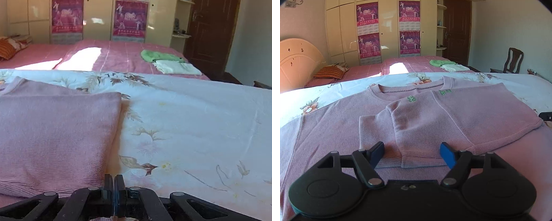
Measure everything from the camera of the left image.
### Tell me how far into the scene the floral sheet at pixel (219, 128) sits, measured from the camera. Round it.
1 foot

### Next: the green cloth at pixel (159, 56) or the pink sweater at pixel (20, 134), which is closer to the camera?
the pink sweater

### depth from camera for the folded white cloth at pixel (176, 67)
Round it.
4 feet

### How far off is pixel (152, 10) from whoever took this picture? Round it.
7 feet

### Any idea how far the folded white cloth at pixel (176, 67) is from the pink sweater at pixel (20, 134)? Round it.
4 feet

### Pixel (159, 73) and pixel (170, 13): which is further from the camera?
pixel (170, 13)

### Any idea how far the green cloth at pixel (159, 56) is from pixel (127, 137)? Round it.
4 feet

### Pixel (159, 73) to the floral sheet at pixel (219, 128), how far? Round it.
3 feet

